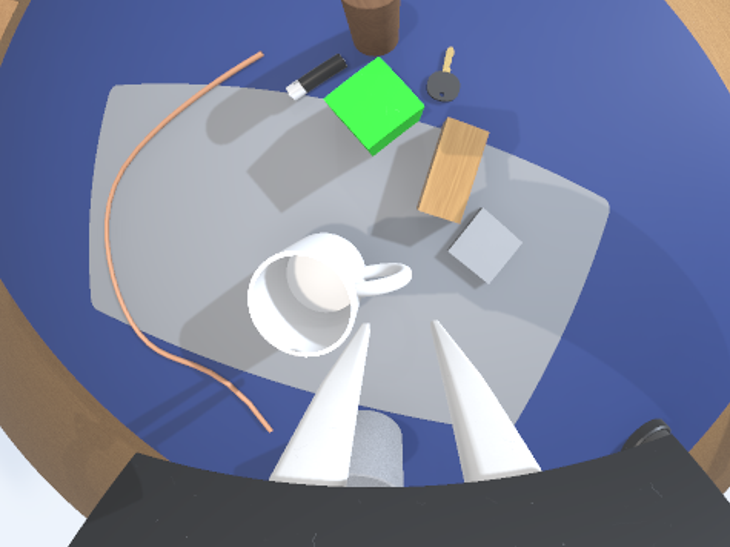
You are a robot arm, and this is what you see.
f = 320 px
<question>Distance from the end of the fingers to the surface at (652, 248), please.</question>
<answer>288 mm in a straight line.</answer>
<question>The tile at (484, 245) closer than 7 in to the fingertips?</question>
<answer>Yes.</answer>
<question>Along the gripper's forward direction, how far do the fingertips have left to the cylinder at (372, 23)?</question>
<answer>Around 48 mm to go.</answer>
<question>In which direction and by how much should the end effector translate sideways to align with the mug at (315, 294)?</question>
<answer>70 mm to the left or so.</answer>
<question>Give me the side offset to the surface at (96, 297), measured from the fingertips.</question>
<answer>366 mm to the left or so.</answer>
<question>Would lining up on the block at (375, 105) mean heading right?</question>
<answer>No.</answer>
